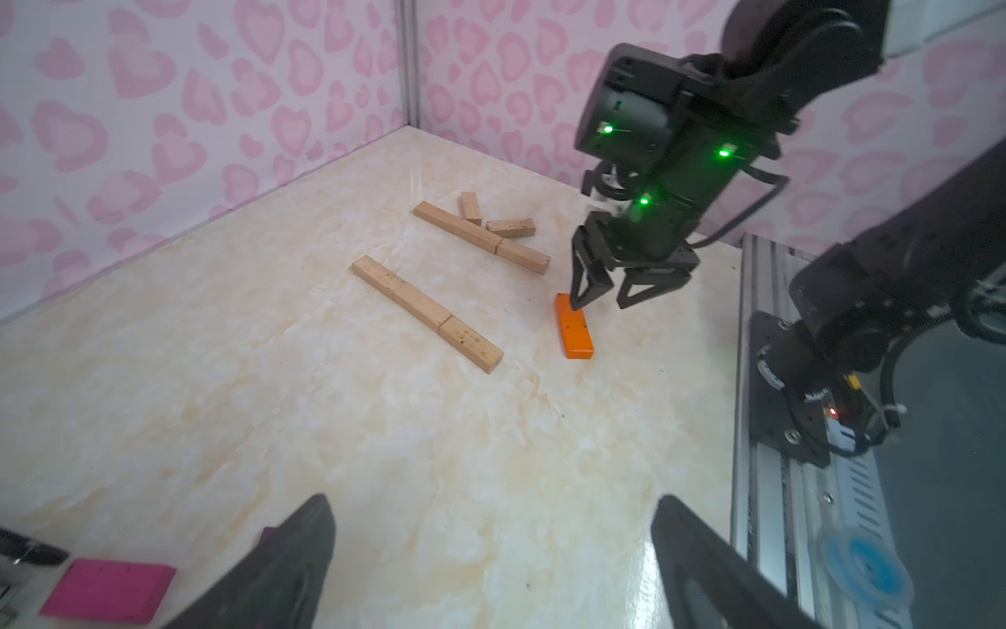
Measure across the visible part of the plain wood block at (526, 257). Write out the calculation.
Real span ≈ 7.6 cm
Opposite edges: (498, 245), (547, 266)
Span in the image = √((547 − 498)² + (266 − 245)²) = 53 px
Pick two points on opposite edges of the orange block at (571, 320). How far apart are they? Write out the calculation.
Real span ≈ 8.7 cm
Opposite edges: (564, 293), (582, 358)
Span in the image = √((582 − 564)² + (358 − 293)²) = 67 px
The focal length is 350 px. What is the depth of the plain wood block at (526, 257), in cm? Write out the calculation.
Depth = focal length × real span ÷ span in the image = 350 × 7.6 ÷ 53 = 50.2 cm
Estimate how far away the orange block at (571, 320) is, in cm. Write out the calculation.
Depth = focal length × real span ÷ span in the image = 350 × 8.7 ÷ 67 = 45.4 cm
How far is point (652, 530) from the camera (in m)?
0.096
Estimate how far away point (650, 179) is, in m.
0.291
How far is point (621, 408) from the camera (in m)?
0.375
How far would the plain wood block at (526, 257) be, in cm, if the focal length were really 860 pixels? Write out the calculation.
Depth = focal length × real span ÷ span in the image = 860 × 7.6 ÷ 53 = 123.3 cm
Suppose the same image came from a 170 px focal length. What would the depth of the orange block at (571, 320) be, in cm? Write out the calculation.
Depth = focal length × real span ÷ span in the image = 170 × 8.7 ÷ 67 = 22.1 cm
